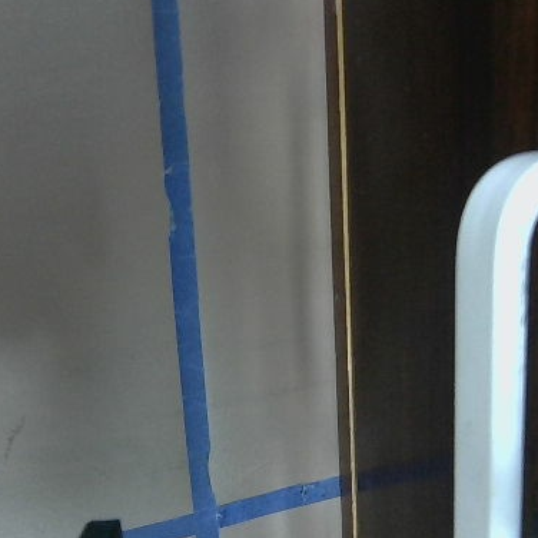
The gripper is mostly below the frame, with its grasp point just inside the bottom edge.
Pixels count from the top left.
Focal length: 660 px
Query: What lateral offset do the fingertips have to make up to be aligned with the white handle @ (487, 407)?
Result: Close to 1.2 in right.
